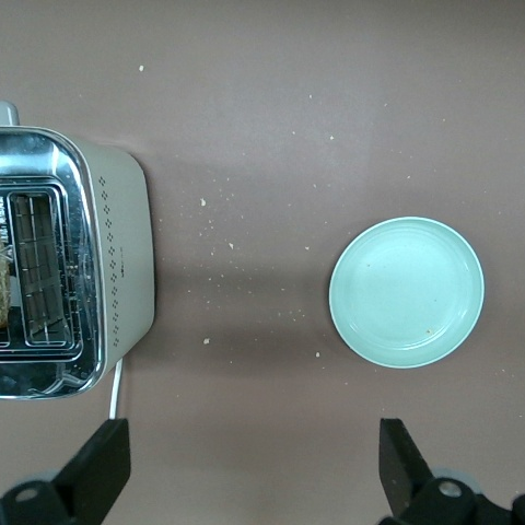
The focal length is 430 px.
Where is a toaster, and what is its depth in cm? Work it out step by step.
Location: (66, 197)
Opposite edges: (33, 126), (53, 397)
Span in the image = sqrt((53 - 33)^2 + (397 - 126)^2) = 272 px
Actual span: about 24.2 cm
Depth = focal length * actual span / span in the image = 430 * 24.2 / 272 = 38.3 cm
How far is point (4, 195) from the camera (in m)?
0.361
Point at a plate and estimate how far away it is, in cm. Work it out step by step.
Location: (406, 283)
Opposite edges: (336, 327), (476, 257)
Span in the image = sqrt((476 - 336)^2 + (327 - 257)^2) = 157 px
Actual span: about 19.9 cm
Depth = focal length * actual span / span in the image = 430 * 19.9 / 157 = 54.5 cm
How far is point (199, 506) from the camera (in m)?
0.617
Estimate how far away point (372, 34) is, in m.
0.505
